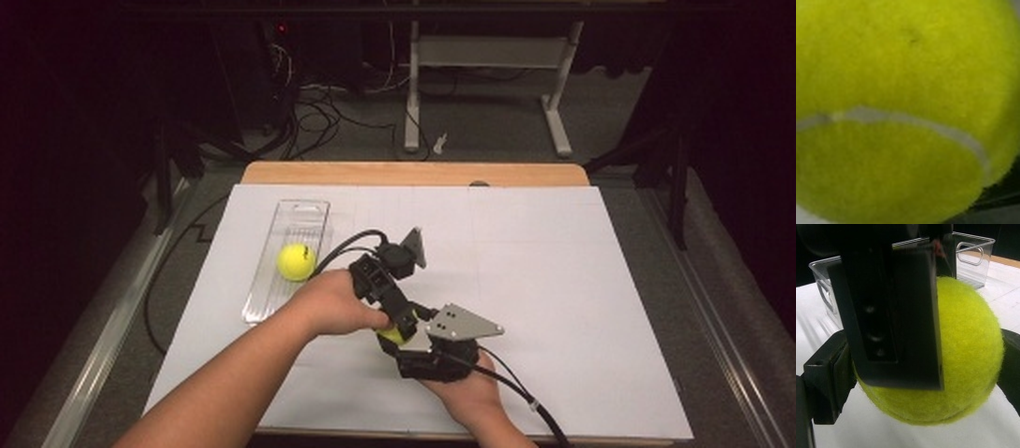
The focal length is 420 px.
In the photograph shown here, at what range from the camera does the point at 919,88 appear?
0.077m

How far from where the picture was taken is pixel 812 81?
0.077 metres

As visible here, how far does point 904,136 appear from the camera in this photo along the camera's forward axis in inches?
3.01

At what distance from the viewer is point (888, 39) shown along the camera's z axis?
78 mm

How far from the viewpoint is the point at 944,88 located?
78 mm

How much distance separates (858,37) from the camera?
0.255 feet

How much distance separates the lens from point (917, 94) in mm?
77

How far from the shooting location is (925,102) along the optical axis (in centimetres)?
7.7
